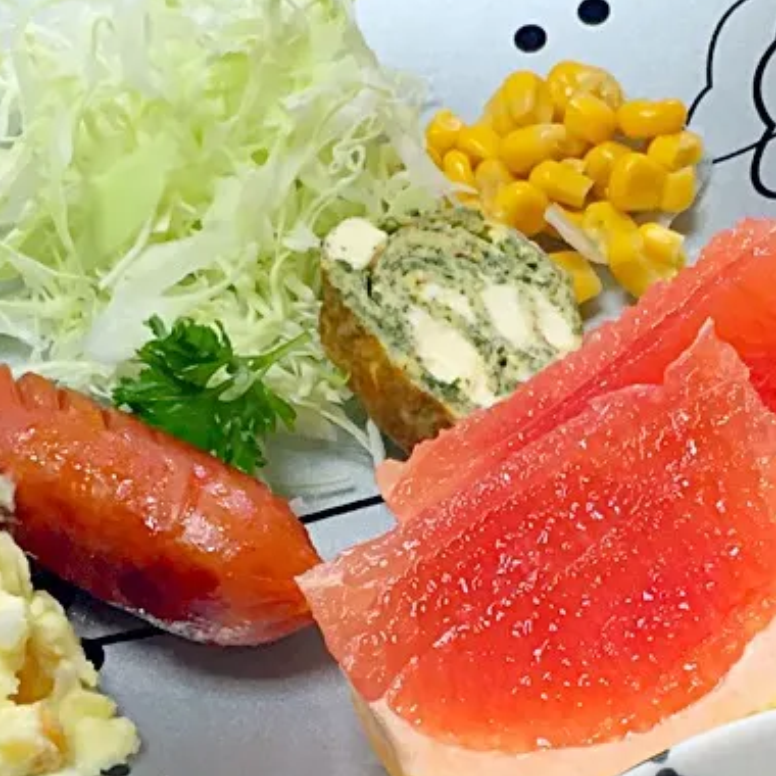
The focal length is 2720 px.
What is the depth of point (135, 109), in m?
0.549
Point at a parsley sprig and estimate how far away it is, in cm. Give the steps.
Pixel: (205, 393)
Edges: (135, 356), (284, 429)
Span in pixels = √((284 − 135)² + (429 − 356)²) = 166 px
True span ≈ 3.1 cm
Distance = focal length × true span ÷ span in pixels = 2720 × 3.1 ÷ 166 = 50.8 cm
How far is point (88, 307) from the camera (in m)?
0.538
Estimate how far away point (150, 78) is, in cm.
54.9
